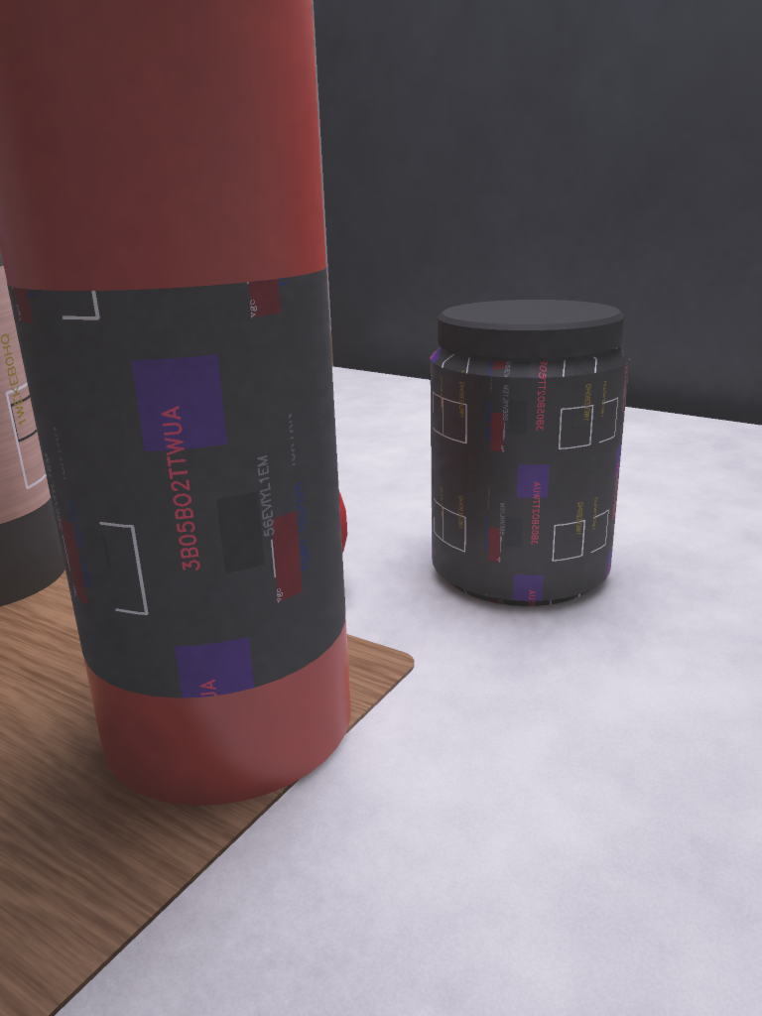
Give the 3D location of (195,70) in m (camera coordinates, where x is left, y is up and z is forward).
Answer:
(0.041, 0.096, 0.171)

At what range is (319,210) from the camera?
21.3cm

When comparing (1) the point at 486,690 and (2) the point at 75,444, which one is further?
(1) the point at 486,690

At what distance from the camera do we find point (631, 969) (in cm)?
18.8

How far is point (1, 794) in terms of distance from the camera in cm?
24.8

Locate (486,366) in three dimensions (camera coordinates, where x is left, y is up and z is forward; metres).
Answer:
(-0.043, 0.058, 0.316)

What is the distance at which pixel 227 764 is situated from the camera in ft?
0.775

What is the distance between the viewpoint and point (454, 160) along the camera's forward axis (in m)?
0.735

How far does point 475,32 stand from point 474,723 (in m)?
0.644

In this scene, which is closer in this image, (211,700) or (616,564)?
(211,700)

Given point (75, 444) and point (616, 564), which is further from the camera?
point (616, 564)

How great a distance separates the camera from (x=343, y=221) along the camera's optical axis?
2.752 feet

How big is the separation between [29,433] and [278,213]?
22.4cm

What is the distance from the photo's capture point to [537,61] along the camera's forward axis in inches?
25.96

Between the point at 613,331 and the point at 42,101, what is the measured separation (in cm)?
22.6

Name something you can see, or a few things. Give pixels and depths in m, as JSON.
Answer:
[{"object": "jar", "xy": [526, 447], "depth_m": 0.319}]

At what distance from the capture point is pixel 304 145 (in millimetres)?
198

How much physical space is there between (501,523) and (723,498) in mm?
203
